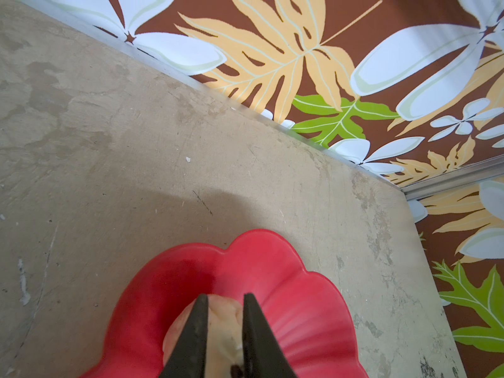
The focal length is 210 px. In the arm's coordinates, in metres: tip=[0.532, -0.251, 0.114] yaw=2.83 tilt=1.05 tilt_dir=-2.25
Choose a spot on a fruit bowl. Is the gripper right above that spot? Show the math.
Fruit bowl: pixel (301, 311)
Where the gripper would land: (177, 308)
Gap right in the image ≈ 0.126 m
Gap up in the image ≈ -0.004 m
Image right, in the arm's axes = (cos(yaw), sin(yaw)) = (cos(2.83), sin(2.83)) = (-0.952, 0.307)
Image up, in the arm's axes = (-sin(yaw), cos(yaw)) = (-0.307, -0.952)
Move = gap right × image right + gap up × image up = 0.126 × (-0.952, 0.307) + (-0.004) × (-0.307, -0.952) = (-0.119, 0.042) m
Target = tip + move = (0.532, -0.251) + (-0.119, 0.042) = (0.413, -0.209) m
Distance to move = √((-0.119)² + 0.042²) = 0.126 m
Lined up (within 0.02 m)? 0.126 ≥ 0.02, so no
